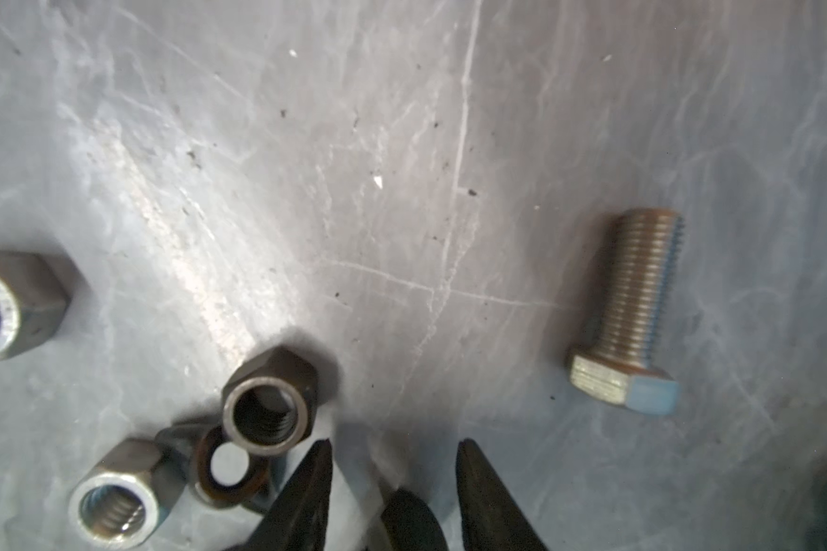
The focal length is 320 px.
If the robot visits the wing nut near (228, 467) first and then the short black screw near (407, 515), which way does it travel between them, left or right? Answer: Right
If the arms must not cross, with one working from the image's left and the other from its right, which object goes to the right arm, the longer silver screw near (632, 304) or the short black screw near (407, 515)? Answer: The longer silver screw
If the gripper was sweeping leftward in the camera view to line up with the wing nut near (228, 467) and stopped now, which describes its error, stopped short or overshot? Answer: Stopped short
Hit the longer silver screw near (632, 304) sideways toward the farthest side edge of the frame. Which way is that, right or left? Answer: Left
